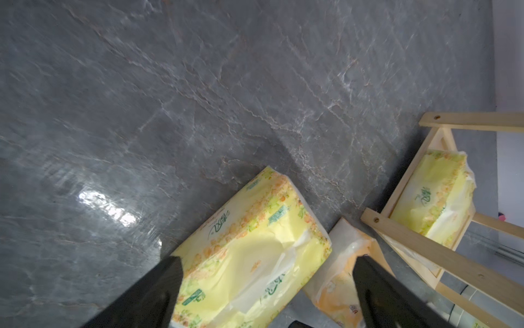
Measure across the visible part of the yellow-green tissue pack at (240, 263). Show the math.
Real span ≈ 9.8 cm
Endpoints: (203, 223), (282, 309)
Apparent span = sqrt((282 - 203)^2 + (309 - 223)^2) = 117 px
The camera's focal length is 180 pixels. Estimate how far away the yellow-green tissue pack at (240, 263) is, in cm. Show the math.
Depth = focal length * real span / apparent span = 180 * 9.8 / 117 = 15.1 cm
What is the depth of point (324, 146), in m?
0.206
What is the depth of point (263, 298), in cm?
15.1
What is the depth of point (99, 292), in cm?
14.4
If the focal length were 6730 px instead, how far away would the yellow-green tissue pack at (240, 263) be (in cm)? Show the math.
Depth = focal length * real span / apparent span = 6730 * 9.8 / 117 = 563.7 cm
